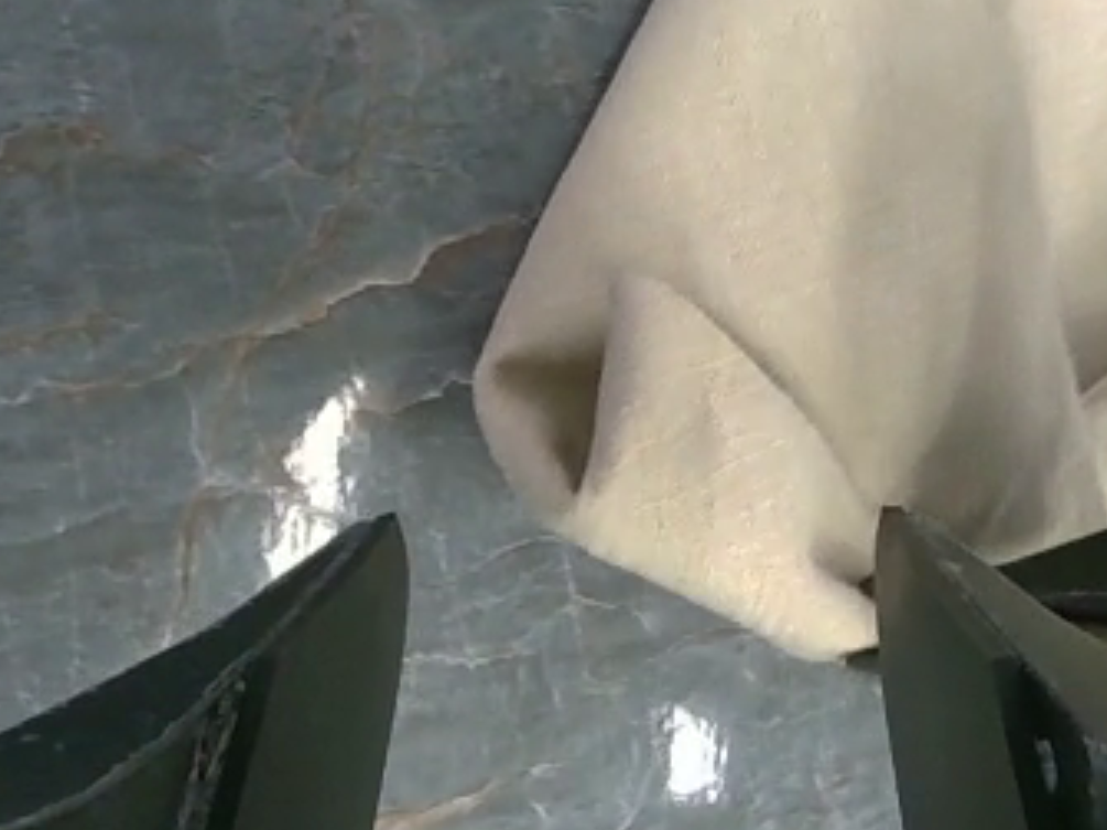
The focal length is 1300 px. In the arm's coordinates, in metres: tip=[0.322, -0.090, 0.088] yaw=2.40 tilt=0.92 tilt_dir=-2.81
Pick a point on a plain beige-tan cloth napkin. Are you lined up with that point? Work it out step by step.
Plain beige-tan cloth napkin: at (976, 203)
Going straight down, the gripper lands at: (390, 457)
Error right in the image ≈ 0.124 m
Error up in the image ≈ 0.044 m
Image right, in the arm's axes = (cos(yaw), sin(yaw)) = (cos(2.40), sin(2.40)) = (-0.737, 0.675)
Image up, in the arm's axes = (-sin(yaw), cos(yaw)) = (-0.675, -0.737)
Move = error right × image right + error up × image up = 0.124 × (-0.737, 0.675) + 0.044 × (-0.675, -0.737) = (-0.121, 0.051) m
Target = tip + move = (0.322, -0.090) + (-0.121, 0.051) = (0.201, -0.039) m
Distance to move = √((-0.121)² + 0.051²) = 0.131 m
Lined up (within 0.02 m)? 0.131 ≥ 0.02, so no
